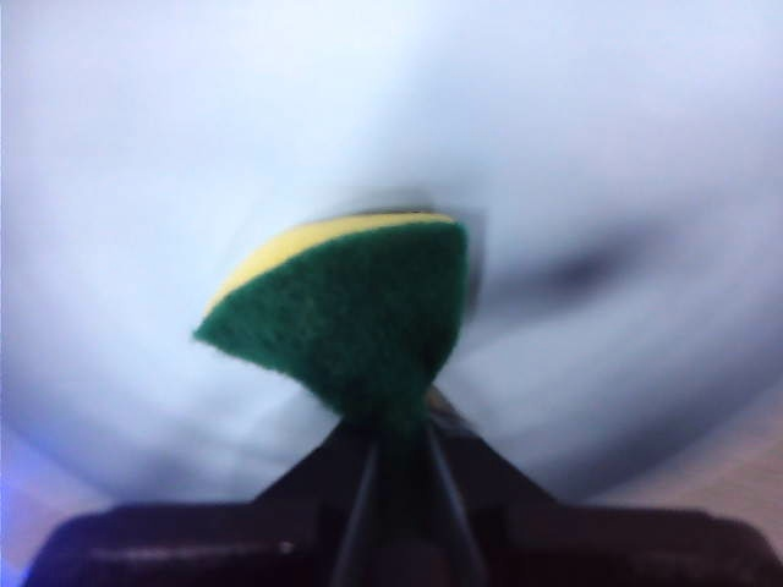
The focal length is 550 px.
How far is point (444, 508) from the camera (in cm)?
8.5
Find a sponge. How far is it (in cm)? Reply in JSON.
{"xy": [346, 305], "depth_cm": 11.2}
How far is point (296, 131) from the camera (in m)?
0.130
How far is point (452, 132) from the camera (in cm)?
13.2
